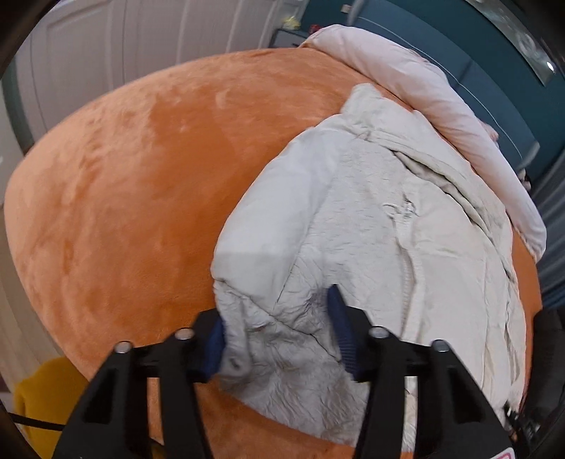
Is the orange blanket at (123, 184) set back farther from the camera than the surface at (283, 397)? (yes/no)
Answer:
yes
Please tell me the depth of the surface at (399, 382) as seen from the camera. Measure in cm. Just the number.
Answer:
4.7
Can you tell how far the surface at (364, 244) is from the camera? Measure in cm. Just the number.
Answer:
15.9
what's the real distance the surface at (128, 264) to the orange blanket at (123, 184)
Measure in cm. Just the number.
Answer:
7.8
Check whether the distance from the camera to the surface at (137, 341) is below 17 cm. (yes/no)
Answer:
yes
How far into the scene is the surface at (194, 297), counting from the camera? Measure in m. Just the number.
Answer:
0.129
